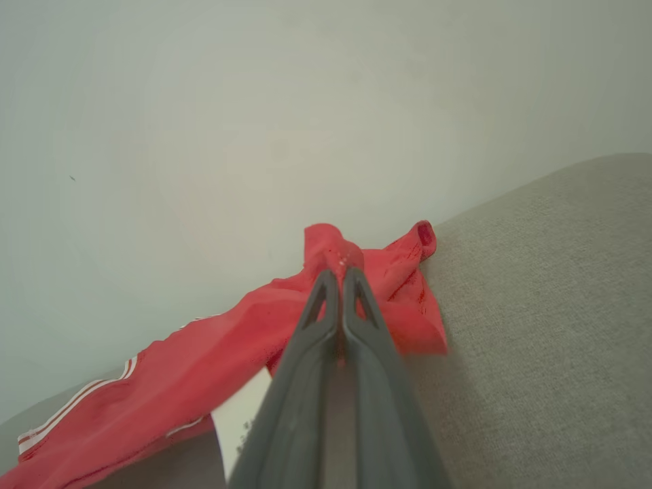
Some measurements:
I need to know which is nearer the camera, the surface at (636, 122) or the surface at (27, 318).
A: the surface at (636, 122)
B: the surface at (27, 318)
A

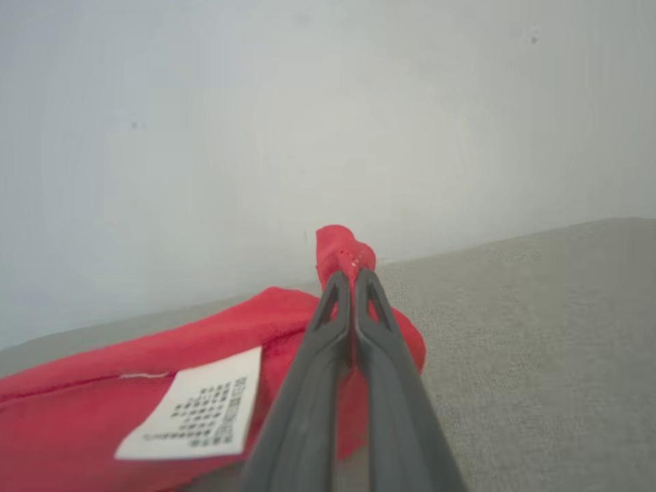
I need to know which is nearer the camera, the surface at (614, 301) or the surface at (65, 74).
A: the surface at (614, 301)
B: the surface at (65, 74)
A

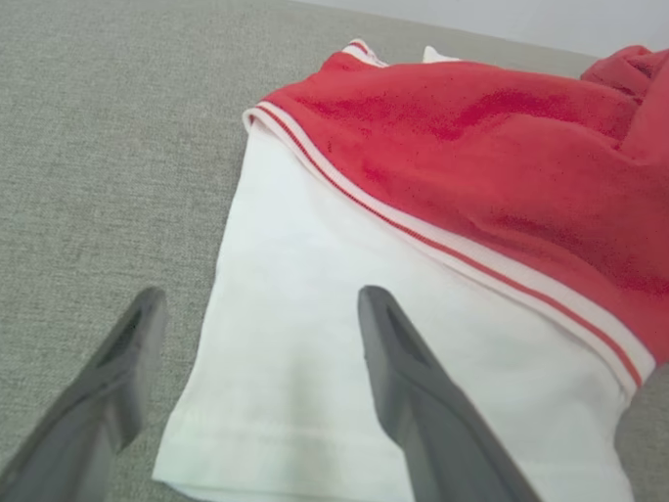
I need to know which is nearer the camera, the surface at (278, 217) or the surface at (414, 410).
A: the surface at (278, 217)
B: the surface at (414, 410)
B

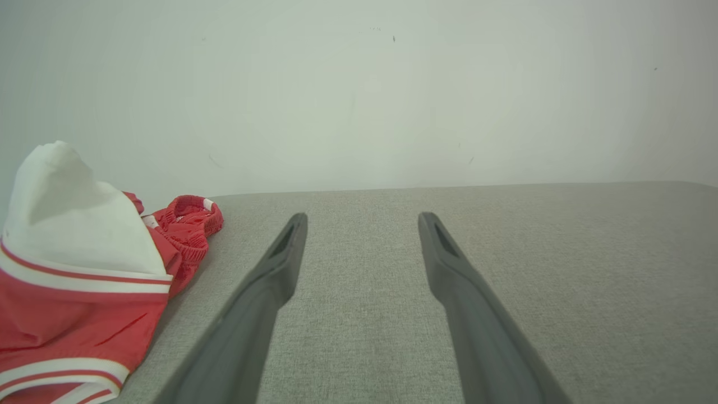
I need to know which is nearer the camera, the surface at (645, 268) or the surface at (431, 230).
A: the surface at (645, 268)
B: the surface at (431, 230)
B

